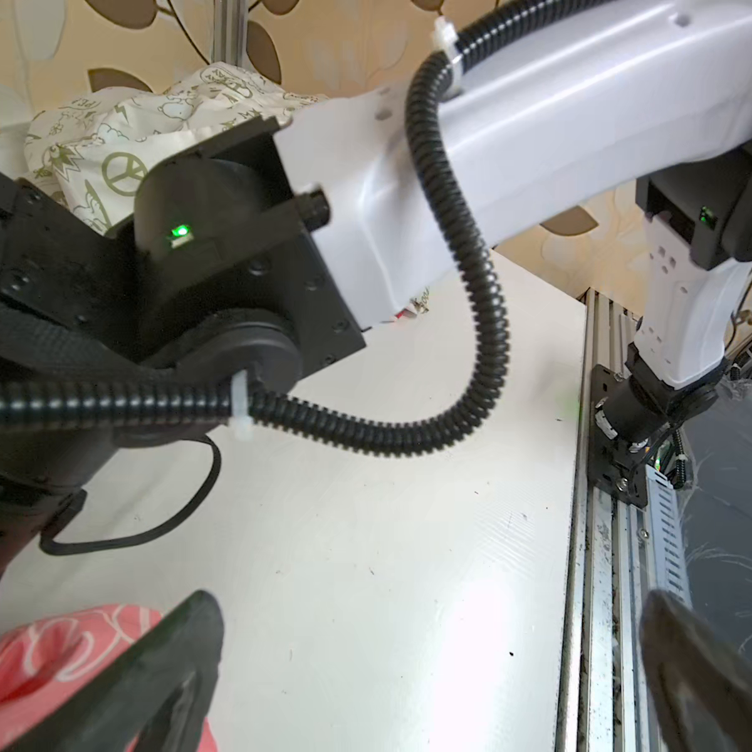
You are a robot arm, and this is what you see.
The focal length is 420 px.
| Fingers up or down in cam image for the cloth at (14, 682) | down |
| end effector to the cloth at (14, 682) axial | 4.4 centimeters |
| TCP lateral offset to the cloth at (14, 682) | left 17.5 centimeters |
